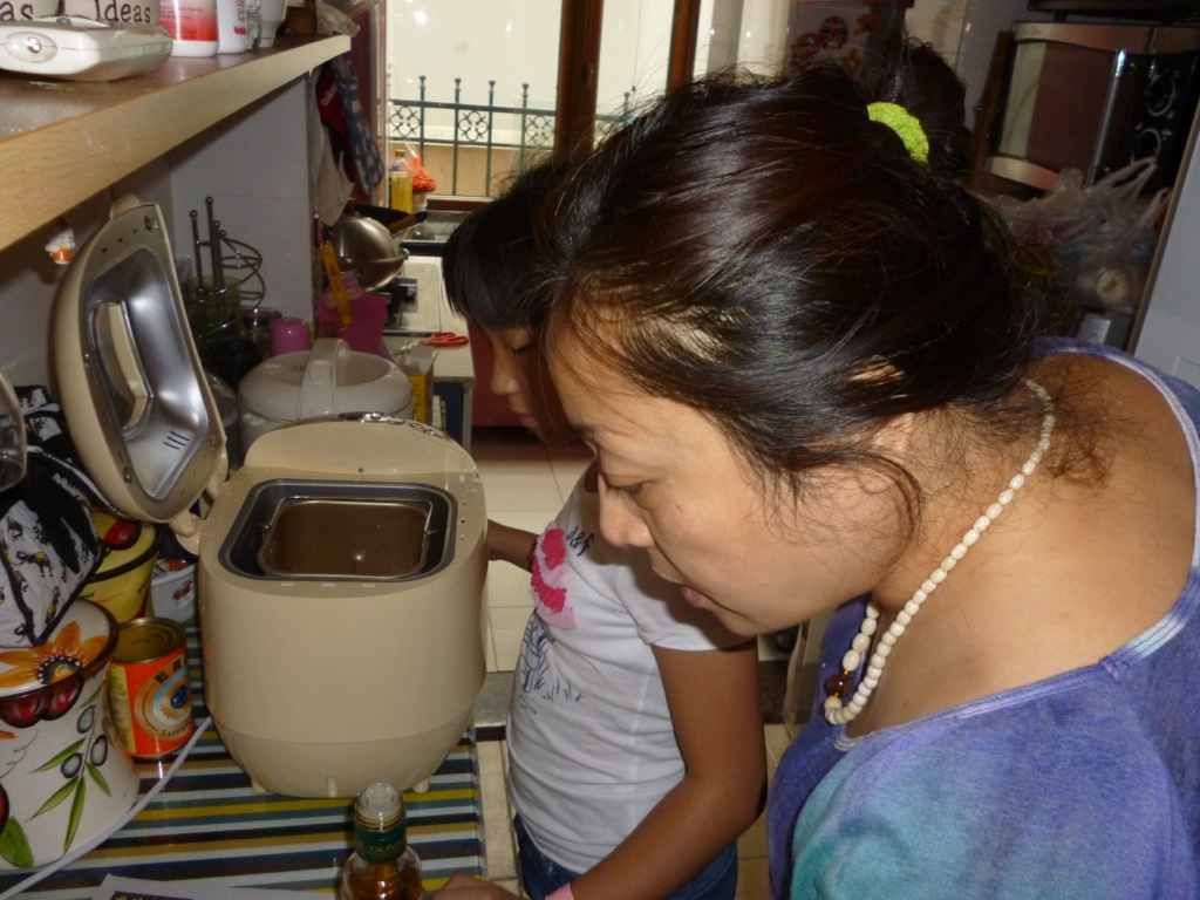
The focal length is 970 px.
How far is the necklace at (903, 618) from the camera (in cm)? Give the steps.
Endpoints: (1050, 400), (822, 715)
Real size: about 19.8 cm
Size in the image = sqrt((1050 - 822)^2 + (715 - 400)^2) = 389 px
Depth = focal length * real size / size in the image = 970 * 19.8 / 389 = 49.4 cm
